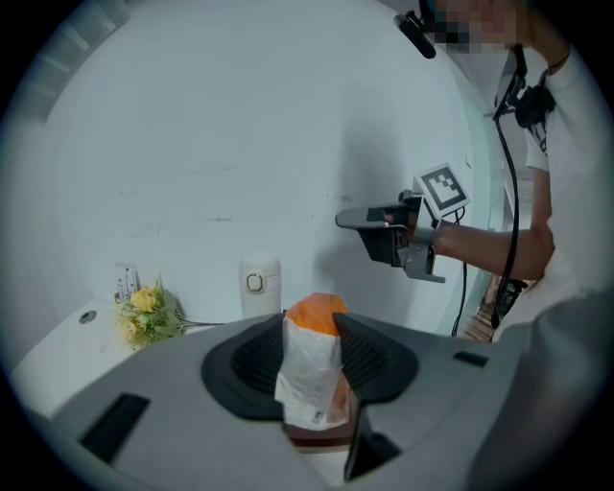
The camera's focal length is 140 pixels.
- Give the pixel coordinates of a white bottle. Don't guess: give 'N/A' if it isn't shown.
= [260, 286]
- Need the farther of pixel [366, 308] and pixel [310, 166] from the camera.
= pixel [366, 308]
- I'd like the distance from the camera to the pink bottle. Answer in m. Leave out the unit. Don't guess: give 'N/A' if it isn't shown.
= N/A
